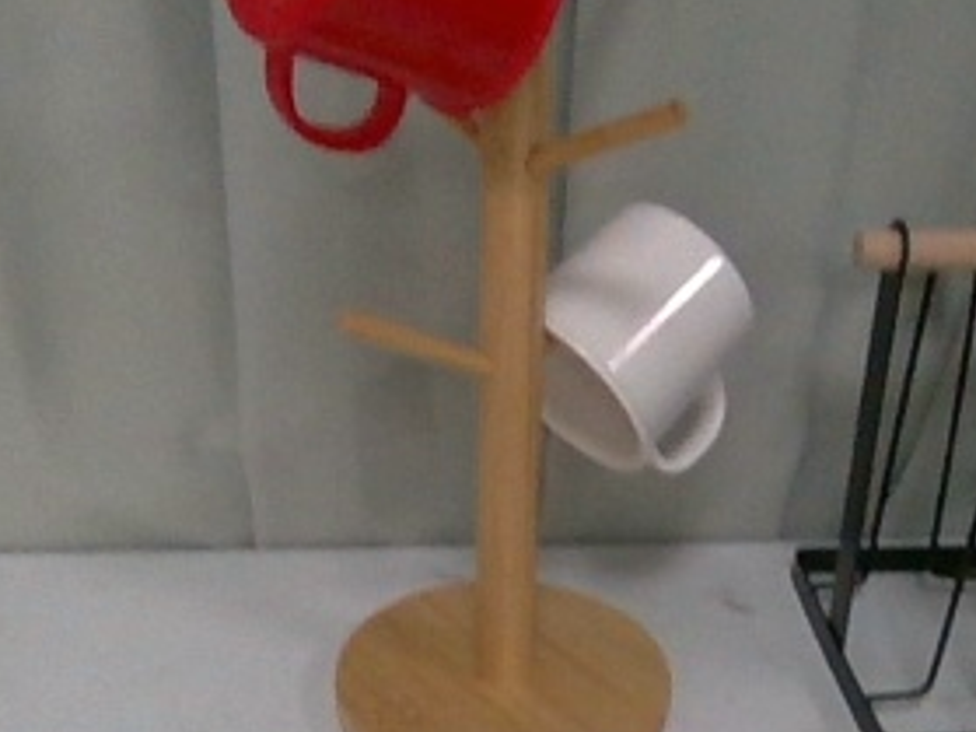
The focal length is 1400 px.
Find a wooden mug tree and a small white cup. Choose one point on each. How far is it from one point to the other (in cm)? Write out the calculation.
Wooden mug tree: pixel (501, 688), depth ≈ 51.0 cm
Small white cup: pixel (648, 306), depth ≈ 46.1 cm
Difference across the image ≈ 14.0 cm
Depth difference = 51.0 - 46.1 = 4.9 cm
Distance = sqrt(difference across the image^2 + depth difference^2) = sqrt(14.0^2 + 4.9^2) = 14.8 cm
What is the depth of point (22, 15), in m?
0.468
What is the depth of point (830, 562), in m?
0.602
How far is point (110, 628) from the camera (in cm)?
56.5
